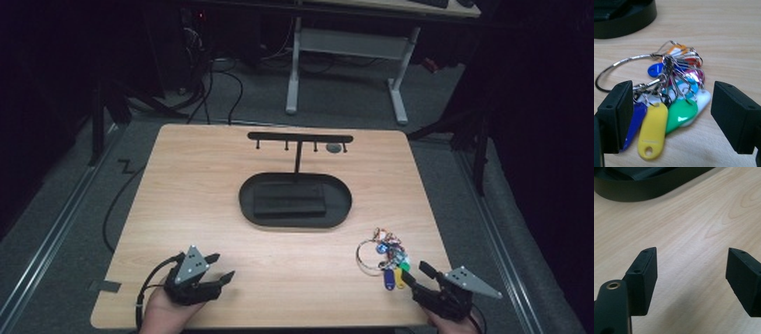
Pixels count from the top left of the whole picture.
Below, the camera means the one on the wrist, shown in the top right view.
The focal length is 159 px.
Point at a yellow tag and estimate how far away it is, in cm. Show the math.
Pixel: (651, 128)
Edges: (648, 160), (656, 102)
Apparent span = sqrt((656 - 648)**2 + (160 - 102)**2) = 59 px
True span ~ 4.7 cm
Distance = focal length * true span / apparent span = 159 * 4.7 / 59 = 12.7 cm
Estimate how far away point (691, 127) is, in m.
0.135
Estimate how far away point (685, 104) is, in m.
0.139
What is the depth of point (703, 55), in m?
0.201
